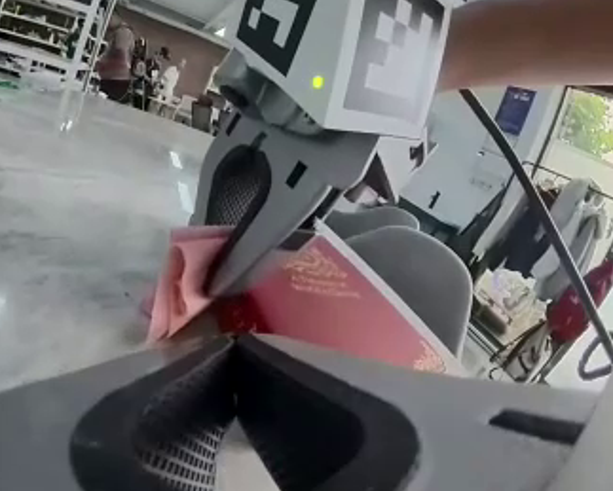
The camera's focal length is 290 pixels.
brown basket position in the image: not visible
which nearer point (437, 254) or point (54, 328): point (54, 328)
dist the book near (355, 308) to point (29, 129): 50 centimetres
